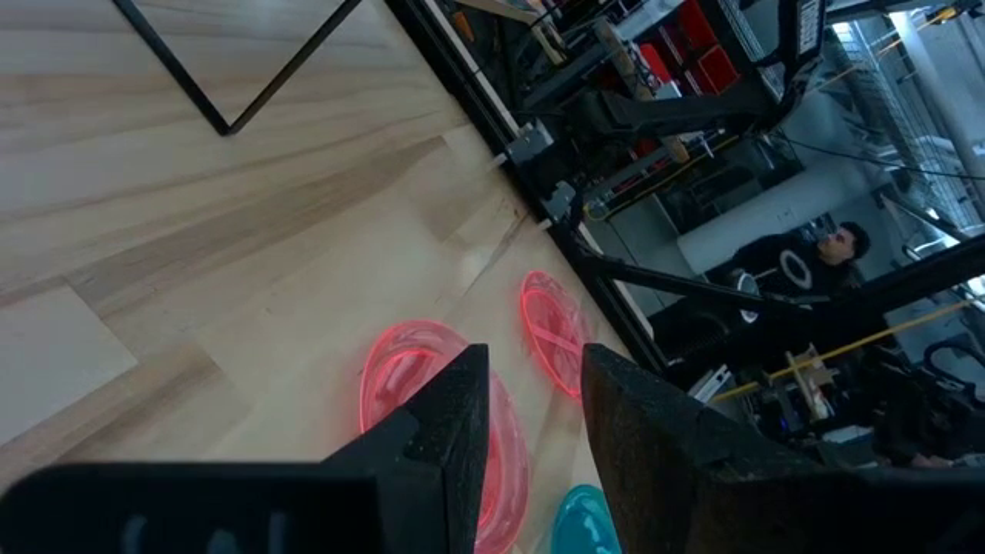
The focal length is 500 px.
For alignment with the black frame rail located at (x=142, y=25), the direction of travel is left.
Only counting the approach direction, the pink plate located at (x=419, y=345) is forward of the fingertip plane by 0.226 meters.
Looking through the wrist camera, the vertical separation between the gripper's forward line and the black frame rail located at (x=142, y=25) is 0.099 meters up.
